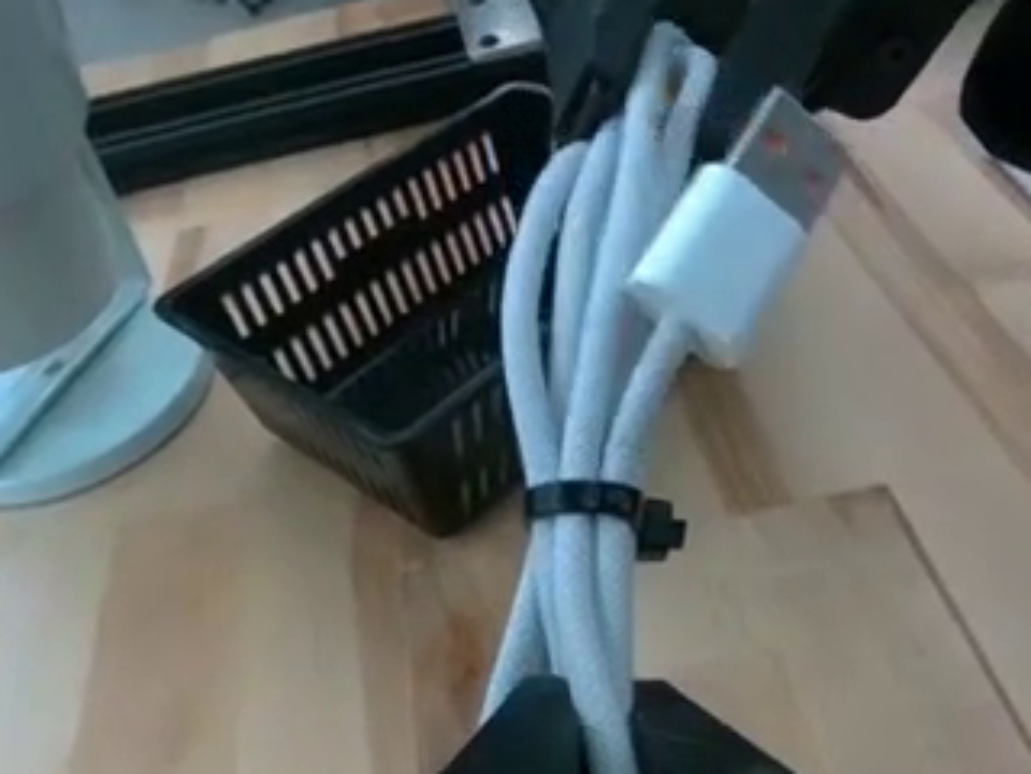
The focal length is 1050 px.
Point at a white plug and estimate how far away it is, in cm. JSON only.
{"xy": [710, 275], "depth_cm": 11.5}
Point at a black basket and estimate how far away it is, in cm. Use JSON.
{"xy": [346, 311], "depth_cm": 33.8}
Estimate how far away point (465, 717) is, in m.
0.251
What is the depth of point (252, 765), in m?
0.252
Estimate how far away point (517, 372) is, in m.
0.121
